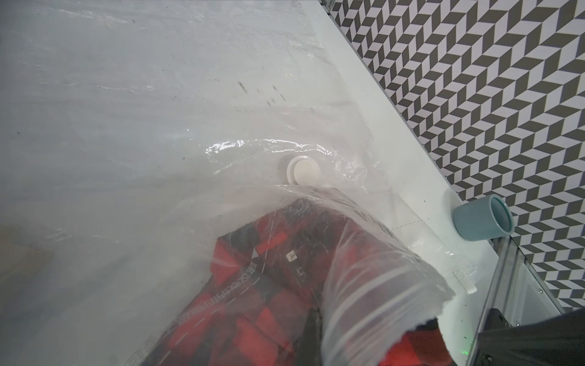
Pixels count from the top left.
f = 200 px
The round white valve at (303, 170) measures 5.5 centimetres across.
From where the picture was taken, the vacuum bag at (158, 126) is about 24.8 centimetres away.
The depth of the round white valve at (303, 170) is 30.6 centimetres.
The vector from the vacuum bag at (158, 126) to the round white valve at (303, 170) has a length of 19.2 centimetres.
